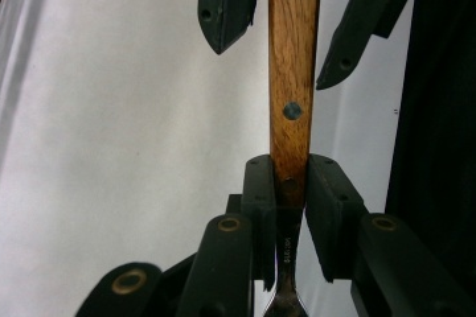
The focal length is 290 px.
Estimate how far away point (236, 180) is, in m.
0.161
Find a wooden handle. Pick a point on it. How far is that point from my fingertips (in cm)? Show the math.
Where the fingertips would meet: at (290, 178), depth ~ 11.4 cm
Wooden handle: at (294, 13), depth ~ 7.6 cm
Forward = object depth - fingertip depth = 7.6 - 11.4 = -3.8 cm
Right of the fingertips ~ -0.2 cm
Down from the fingertips ~ -4.6 cm
Straight-line distance = sqrt(forward**2 + right**2 + down**2) = sqrt((-3.8)**2 + (-0.2)**2 + (-4.6)**2) = 6.0 cm
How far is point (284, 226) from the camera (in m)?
0.093
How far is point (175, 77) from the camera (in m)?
0.166
